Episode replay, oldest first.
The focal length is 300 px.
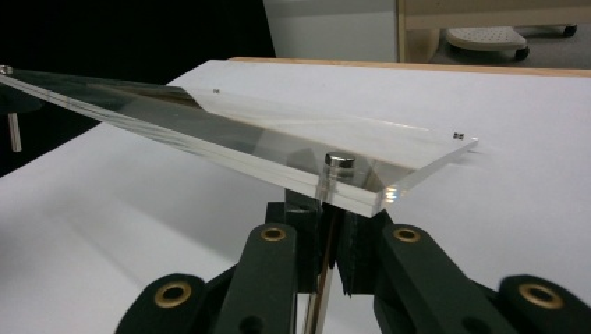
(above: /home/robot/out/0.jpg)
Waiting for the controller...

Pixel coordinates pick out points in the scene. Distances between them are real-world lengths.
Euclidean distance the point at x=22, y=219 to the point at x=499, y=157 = 48.5 cm
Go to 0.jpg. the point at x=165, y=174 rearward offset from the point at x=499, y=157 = 9.8 cm
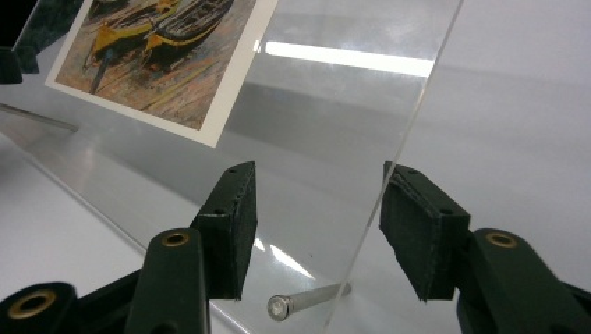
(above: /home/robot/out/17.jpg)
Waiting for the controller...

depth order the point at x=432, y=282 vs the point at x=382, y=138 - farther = the point at x=382, y=138
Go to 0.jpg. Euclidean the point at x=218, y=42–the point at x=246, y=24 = 18.3 cm
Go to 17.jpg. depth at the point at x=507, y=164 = 16.5 cm
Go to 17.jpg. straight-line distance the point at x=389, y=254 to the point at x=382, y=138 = 6.8 cm
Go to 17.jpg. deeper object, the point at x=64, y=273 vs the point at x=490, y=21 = the point at x=490, y=21
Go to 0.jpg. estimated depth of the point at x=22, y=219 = 33.8 cm
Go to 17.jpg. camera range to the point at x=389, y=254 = 15.5 cm
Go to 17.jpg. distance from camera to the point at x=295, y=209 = 17.6 cm
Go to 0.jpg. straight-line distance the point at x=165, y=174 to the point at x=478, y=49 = 171.1 cm
